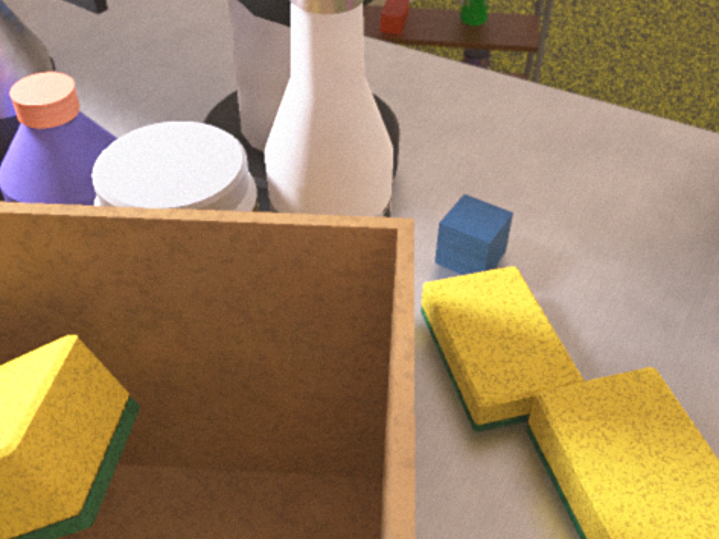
Q: How far back from the lens is the spot at column 491, row 273, in centimetres?
A: 47.7
Q: Out of the block at column 472, row 236 and the spot at column 319, row 346, which is closer in?
A: spot at column 319, row 346
Q: distance camera the spot at column 60, row 293
In centimetres, please.
A: 31.8
Q: the depth at the spot at column 227, row 250, in centimetres?
A: 29.7
Q: Find the distance between the spot at column 377, row 469 and the camera. In centimetres, please.
A: 39.6
Q: So which is further, the spot at column 655, row 529 or the spot at column 424, row 299?
A: spot at column 424, row 299
